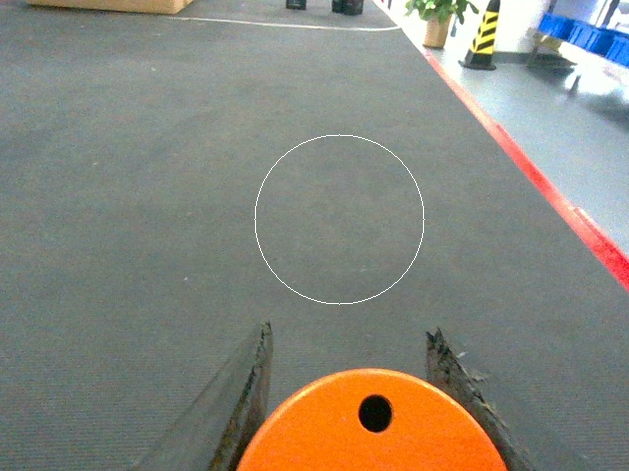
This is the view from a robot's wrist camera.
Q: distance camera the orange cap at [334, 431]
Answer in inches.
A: That's 2.5 inches.
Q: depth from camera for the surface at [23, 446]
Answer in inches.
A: Maybe 9.8 inches.
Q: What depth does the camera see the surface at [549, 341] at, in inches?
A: 13.2 inches.
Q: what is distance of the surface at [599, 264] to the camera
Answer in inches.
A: The surface at [599, 264] sits about 16.4 inches away.
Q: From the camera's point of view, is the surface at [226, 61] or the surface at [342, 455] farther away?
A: The surface at [226, 61] is the more distant one.
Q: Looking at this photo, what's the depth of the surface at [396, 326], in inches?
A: Somewhere near 13.2 inches.
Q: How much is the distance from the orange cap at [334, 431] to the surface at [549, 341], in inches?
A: About 13.3 inches apart.
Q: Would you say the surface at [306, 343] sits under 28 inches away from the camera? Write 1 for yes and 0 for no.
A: 1
